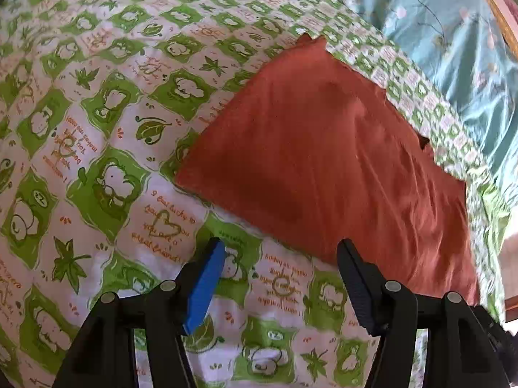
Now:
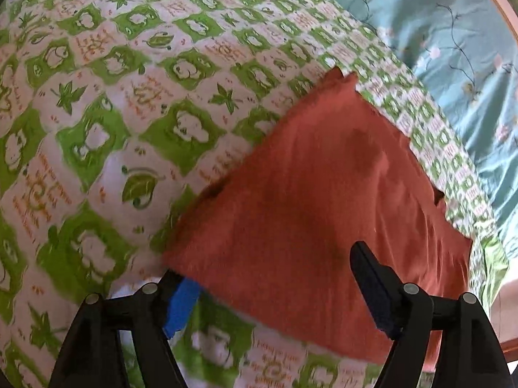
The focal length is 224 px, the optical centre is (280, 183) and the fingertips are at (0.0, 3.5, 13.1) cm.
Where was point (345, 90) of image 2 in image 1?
[314, 50]
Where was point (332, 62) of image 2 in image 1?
[302, 31]
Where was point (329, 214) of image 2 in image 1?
[311, 149]
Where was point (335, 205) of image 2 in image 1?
[315, 141]
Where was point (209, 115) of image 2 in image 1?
[202, 78]
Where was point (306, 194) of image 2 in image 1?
[287, 133]
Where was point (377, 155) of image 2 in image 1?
[352, 102]
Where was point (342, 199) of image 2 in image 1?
[321, 137]
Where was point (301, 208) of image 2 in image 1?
[284, 144]
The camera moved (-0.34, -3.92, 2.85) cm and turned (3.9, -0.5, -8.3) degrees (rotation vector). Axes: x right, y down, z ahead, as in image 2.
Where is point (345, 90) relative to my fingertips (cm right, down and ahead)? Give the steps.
Same point in image 1: (314, 50)
Lens distortion: too large to triangulate
Depth ≈ 21.8 cm
Right of the camera ≈ 7.0 cm
Down from the camera ≈ -10.0 cm
Offset = (right, down, depth) − fingertips = (7.0, -10.0, 21.8) − (0.0, 3.5, 13.1) = (7.0, -13.5, 8.7) cm
Between the fingers? no
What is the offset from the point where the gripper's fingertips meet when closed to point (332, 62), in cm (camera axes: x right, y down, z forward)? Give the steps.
Same point in image 1: (302, 31)
Lens distortion: too large to triangulate
Depth ≈ 28.0 cm
Right of the camera ≈ 7.3 cm
Down from the camera ≈ -17.3 cm
Offset = (right, down, depth) − fingertips = (7.3, -17.3, 28.0) − (0.0, 3.5, 13.1) = (7.3, -20.8, 14.9) cm
Between the fingers? no
